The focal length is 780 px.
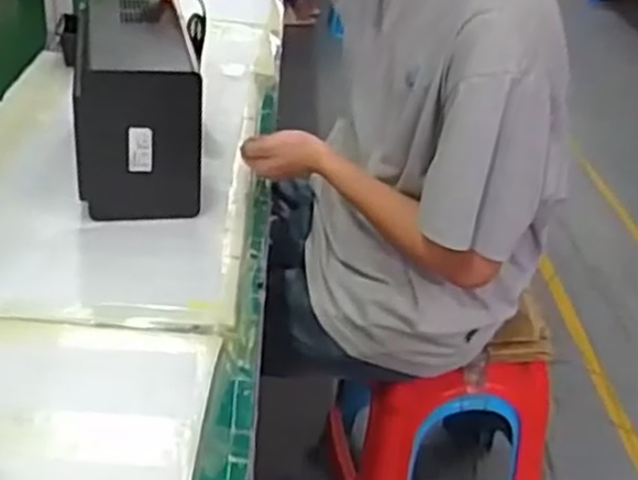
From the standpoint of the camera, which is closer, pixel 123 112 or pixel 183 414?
pixel 183 414

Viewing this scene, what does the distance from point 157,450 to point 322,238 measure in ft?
1.689

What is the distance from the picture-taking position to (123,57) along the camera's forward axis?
36.41 inches

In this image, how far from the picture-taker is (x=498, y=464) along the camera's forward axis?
1645mm

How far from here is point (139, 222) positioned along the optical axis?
971 millimetres

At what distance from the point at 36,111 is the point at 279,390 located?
76.3cm

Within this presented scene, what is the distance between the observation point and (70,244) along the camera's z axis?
0.924 meters

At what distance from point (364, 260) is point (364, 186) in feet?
0.386

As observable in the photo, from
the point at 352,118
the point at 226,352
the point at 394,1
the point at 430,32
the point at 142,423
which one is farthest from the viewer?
the point at 352,118

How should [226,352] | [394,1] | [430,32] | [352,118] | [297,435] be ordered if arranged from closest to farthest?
[226,352]
[430,32]
[394,1]
[352,118]
[297,435]

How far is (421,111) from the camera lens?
917 millimetres

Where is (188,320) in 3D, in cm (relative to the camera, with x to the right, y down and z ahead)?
(-13.5, 8.4, 82.4)

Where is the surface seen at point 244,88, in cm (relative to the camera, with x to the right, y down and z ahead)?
(-13.3, -27.3, 141.6)

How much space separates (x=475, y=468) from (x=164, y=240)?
100.2 centimetres

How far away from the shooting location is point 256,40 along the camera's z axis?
66.38 inches

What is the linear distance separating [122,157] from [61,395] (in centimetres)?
32.5

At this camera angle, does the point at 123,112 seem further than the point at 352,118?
No

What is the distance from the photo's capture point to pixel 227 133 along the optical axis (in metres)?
1.200

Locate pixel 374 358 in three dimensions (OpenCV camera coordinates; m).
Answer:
(0.076, 0.161, 1.072)

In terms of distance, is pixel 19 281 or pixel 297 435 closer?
pixel 19 281

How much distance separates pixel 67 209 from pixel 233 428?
42.6 cm

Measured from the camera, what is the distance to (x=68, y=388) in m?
0.720

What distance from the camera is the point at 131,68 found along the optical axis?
35.52 inches
